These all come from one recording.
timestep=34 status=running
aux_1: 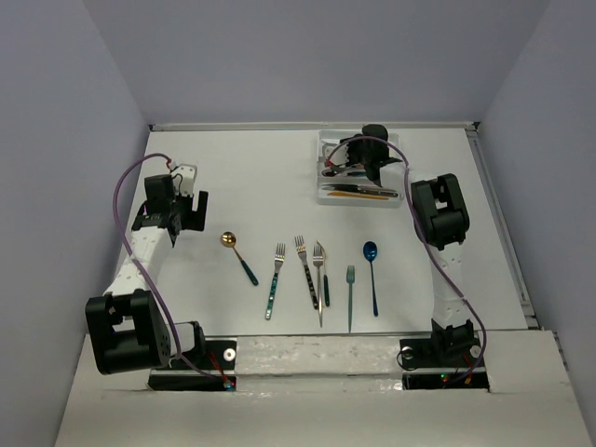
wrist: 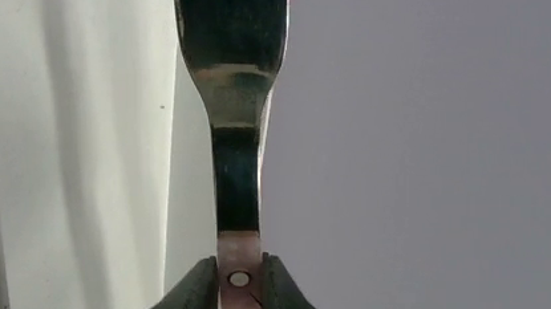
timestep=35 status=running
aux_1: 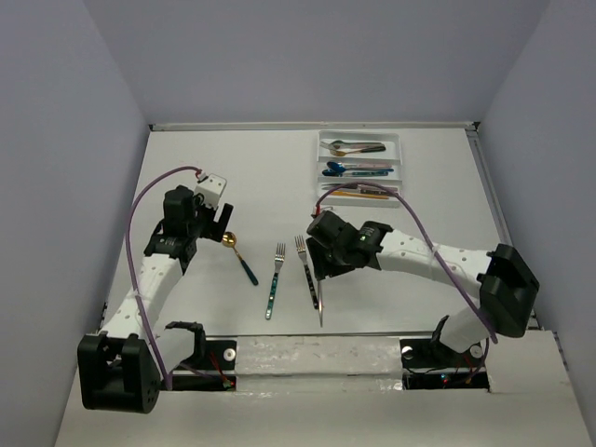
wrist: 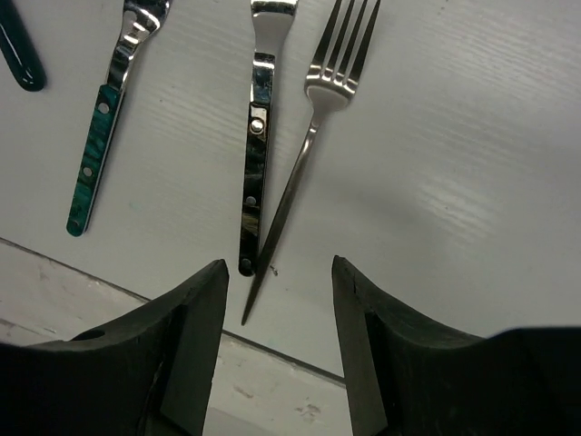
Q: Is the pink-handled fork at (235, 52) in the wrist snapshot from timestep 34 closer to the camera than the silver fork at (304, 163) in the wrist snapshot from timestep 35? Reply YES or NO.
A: YES
